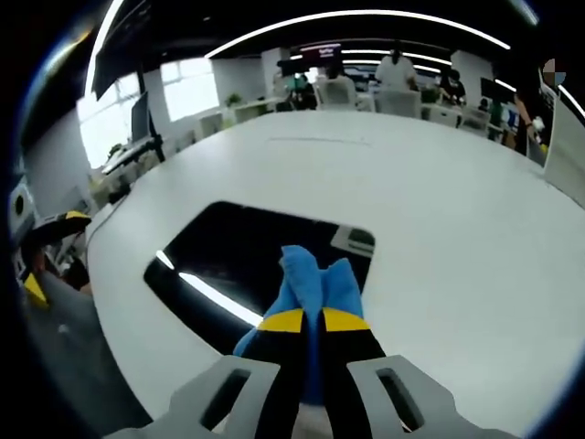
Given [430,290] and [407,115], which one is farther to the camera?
[407,115]

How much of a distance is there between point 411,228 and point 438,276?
2.61 inches

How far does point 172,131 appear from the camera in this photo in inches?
137.77

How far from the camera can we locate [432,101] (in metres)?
2.034

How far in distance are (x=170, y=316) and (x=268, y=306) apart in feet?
0.325

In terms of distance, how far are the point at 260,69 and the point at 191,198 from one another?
6.783m

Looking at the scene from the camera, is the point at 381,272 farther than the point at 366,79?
No

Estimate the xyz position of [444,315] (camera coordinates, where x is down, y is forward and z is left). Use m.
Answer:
(0.072, 0.110, -0.113)

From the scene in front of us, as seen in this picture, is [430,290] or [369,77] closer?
[430,290]

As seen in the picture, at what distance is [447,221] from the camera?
0.621 feet

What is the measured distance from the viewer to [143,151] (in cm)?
60.7

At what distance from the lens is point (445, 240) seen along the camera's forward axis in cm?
16.7

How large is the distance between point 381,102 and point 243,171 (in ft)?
5.055

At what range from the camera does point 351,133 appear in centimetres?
49.2

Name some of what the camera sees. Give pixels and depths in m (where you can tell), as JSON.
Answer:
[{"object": "blue cloth", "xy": [313, 279], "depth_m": 0.119}, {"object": "mirror", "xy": [238, 256]}]

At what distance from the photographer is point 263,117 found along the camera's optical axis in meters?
0.964

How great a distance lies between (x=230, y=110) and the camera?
317.4cm

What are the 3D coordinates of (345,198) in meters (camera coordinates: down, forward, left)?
(-0.034, 0.245, -0.056)
